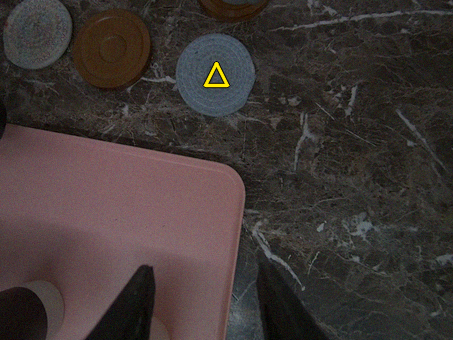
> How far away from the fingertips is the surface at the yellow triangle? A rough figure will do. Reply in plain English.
Estimated at 25cm.
